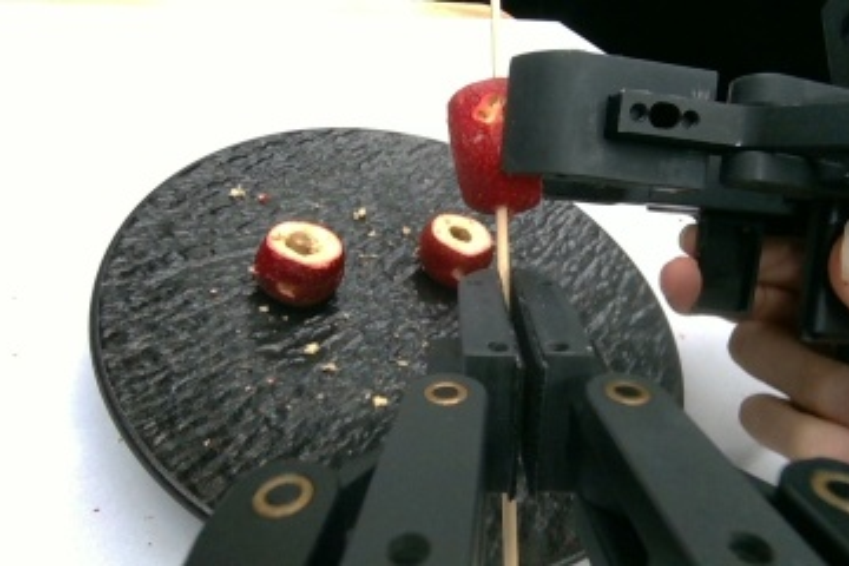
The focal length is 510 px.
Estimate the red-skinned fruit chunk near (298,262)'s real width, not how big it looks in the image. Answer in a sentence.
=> The red-skinned fruit chunk near (298,262) is roughly 30 millimeters across.
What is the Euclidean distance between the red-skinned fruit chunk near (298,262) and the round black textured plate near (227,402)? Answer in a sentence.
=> A straight line from the red-skinned fruit chunk near (298,262) to the round black textured plate near (227,402) would be 50 millimeters long.
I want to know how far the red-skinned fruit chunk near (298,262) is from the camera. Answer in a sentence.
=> The camera's distance to the red-skinned fruit chunk near (298,262) comes out to 171 millimeters.
